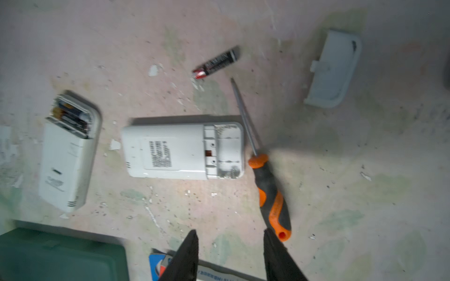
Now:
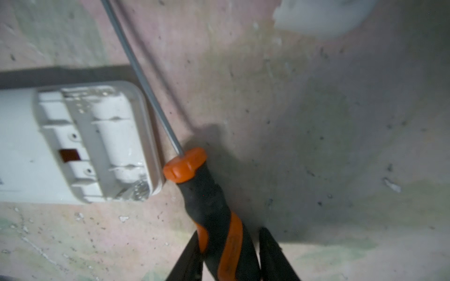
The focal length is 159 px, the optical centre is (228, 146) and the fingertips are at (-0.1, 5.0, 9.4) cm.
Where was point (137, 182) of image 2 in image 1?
[231, 170]
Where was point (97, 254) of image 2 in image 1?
[189, 220]
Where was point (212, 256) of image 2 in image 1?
[266, 207]
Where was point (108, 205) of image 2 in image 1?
[207, 185]
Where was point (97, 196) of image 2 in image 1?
[214, 175]
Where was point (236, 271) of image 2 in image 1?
[279, 216]
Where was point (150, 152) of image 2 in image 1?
[242, 154]
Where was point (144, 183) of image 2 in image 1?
[235, 170]
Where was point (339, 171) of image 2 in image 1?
[336, 168]
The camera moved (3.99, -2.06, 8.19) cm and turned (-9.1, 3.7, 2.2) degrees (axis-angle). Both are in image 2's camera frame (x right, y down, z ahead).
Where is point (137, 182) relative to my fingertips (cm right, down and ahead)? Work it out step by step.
Same point in image 1: (231, 170)
Lens distortion: small
Corrected for the turn = (231, 170) rotated by (9.1, -3.7, -2.2) degrees = (221, 145)
Parallax in x = 221 - 137 = 84 px
Pixels from centre = 221 - 228 = -7 px
Depth = (focal length * move right - pixels from centre * move ahead) / parallax = (159 * 3.99 - (-7) * 8.19) / 84 = (634.41 - (-57.33)) / 84 = 691.74 / 84 = 8.2 cm
Right of the camera ≈ -4.8 cm
Down from the camera ≈ 1.7 cm
Offset = (right, down, depth) - fingertips = (-4.8, 1.7, 8.2) - (-0.1, 5.0, 9.4) = (-4.7, -3.3, -1.2) cm
Between the fingers? no
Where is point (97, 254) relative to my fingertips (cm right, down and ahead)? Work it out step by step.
Same point in image 1: (189, 220)
Lens distortion: small
Corrected for the turn = (189, 220) rotated by (9.1, -3.7, -2.2) degrees = (183, 194)
Parallax in x = 183 - 97 = 86 px
Pixels from centre = 183 - 228 = -45 px
Depth = (focal length * move right - pixels from centre * move ahead) / parallax = (159 * 3.99 - (-45) * 8.19) / 86 = (634.41 - (-368.55)) / 86 = 1002.96 / 86 = 11.7 cm
Right of the camera ≈ -9.8 cm
Down from the camera ≈ 7.5 cm
Offset = (right, down, depth) - fingertips = (-9.8, 7.5, 11.7) - (-0.1, 5.0, 9.4) = (-9.7, 2.5, 2.3) cm
Between the fingers? no
